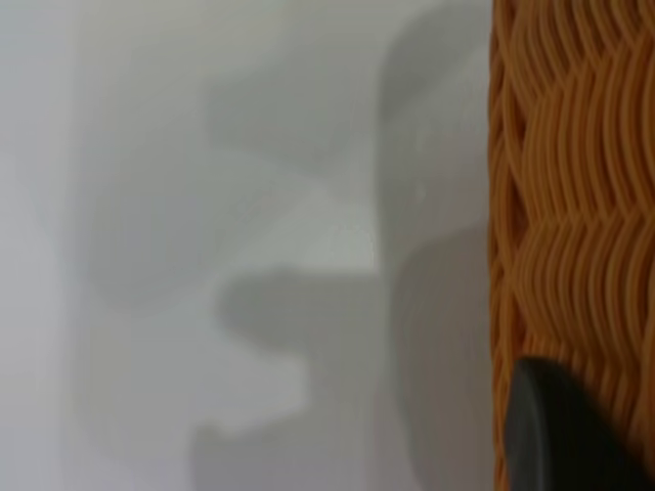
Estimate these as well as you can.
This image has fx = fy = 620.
Query: What's the depth of the spot at (x=23, y=73) in this frame? A rough figure will do.
Result: about 0.27 m
Query: ok so the spot at (x=539, y=396) and the spot at (x=119, y=132), which one is further away from the camera in this shot
Result: the spot at (x=119, y=132)
Query: Depth estimate for the spot at (x=183, y=152), please. A rough figure will do.
Result: about 0.26 m
Query: If you measured straight from the spot at (x=611, y=431) to the spot at (x=11, y=146) with a ruler, what would you get? A rough figure will do.
Result: about 0.26 m
Query: Which is farther away in this picture, the spot at (x=92, y=230) or the spot at (x=611, y=431)?
Result: the spot at (x=92, y=230)
Query: Tell me how far into the scene the spot at (x=11, y=146) sits, measured from the camera. A rough figure will do.
Result: about 0.27 m
